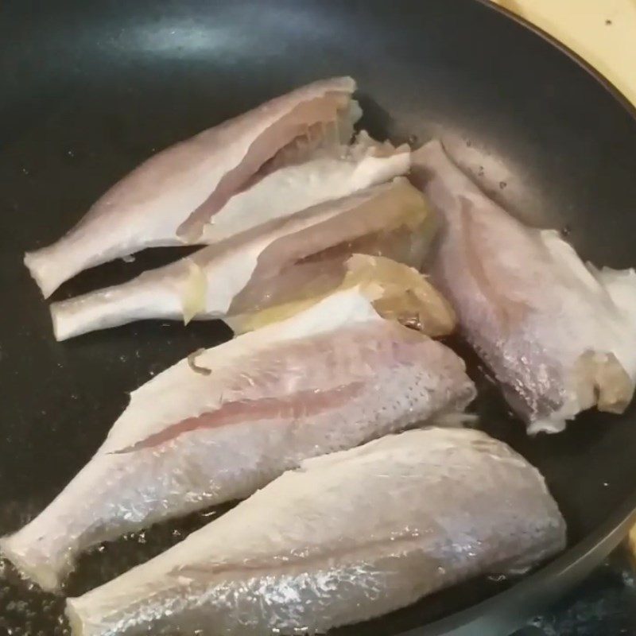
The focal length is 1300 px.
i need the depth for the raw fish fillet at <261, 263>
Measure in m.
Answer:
It's about 0.428 m away.
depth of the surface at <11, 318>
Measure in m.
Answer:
Somewhere near 0.444 m.
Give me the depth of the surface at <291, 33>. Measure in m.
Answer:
I'd say 0.502 m.
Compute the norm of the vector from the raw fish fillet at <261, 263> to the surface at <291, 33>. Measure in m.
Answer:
I'd say 0.119 m.
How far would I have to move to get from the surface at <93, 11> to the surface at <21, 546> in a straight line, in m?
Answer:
Roughly 0.218 m in a straight line.
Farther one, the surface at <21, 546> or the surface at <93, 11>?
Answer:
The surface at <93, 11>, by depth.
